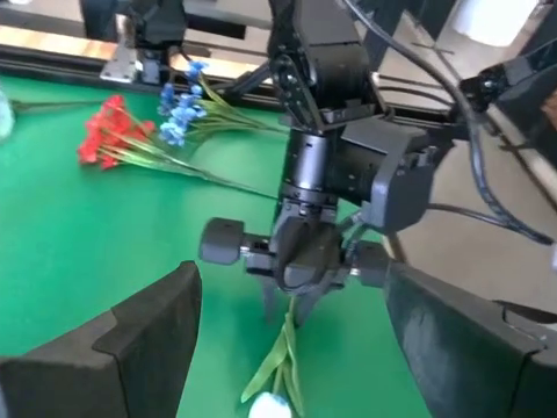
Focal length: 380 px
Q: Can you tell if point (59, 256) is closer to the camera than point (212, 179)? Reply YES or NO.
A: YES
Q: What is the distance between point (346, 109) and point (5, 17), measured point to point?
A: 3006 mm
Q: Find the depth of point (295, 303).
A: 385 mm
